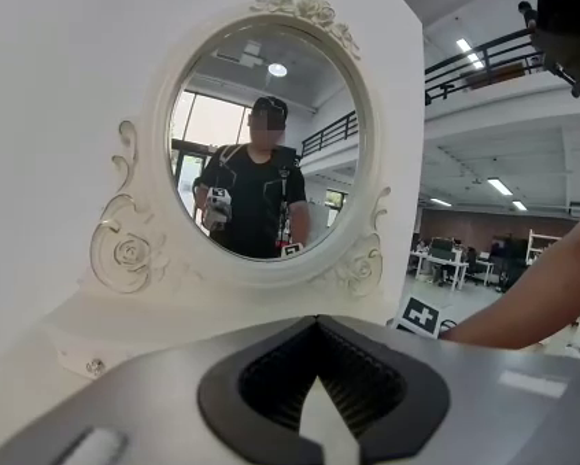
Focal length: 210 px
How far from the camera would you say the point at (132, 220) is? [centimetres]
Estimated at 32.7cm.
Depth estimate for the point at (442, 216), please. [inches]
Roughly 184.9in.
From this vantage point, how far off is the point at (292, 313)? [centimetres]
Somewhere near 46.5cm.
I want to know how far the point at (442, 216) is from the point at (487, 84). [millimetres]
That's roughly 3887mm.
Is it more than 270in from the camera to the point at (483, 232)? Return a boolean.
False
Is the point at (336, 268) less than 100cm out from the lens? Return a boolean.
True
